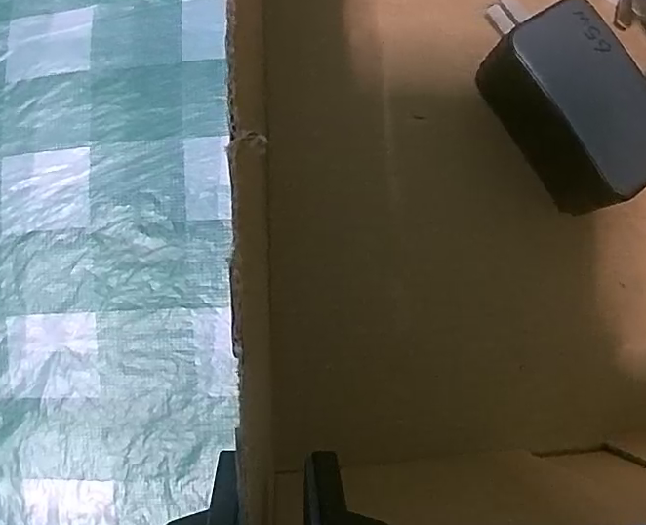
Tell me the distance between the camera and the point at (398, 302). around 20.0cm
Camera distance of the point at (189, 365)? around 19.5cm
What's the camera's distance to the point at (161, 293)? around 19.6cm
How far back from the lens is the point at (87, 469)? around 18.9cm
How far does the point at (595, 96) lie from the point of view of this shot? around 17.2cm
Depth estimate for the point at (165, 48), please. around 20.2cm
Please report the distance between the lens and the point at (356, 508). around 15.0cm
